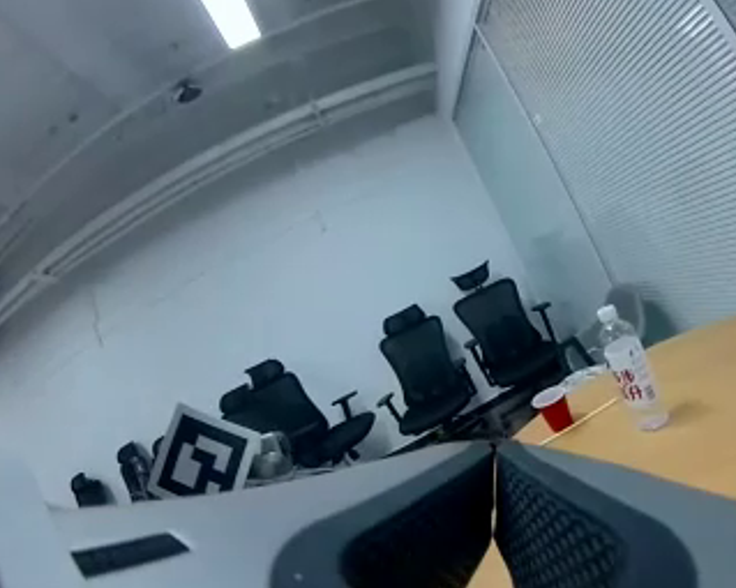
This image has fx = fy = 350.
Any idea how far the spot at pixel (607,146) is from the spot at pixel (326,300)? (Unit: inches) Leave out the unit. 96
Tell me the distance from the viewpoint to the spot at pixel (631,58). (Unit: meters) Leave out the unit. 0.72
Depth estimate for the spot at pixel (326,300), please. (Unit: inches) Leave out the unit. 119
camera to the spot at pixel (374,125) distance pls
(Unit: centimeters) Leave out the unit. 300
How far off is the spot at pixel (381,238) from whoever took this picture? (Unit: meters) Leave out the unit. 2.95
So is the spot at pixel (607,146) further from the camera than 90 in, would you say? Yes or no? no
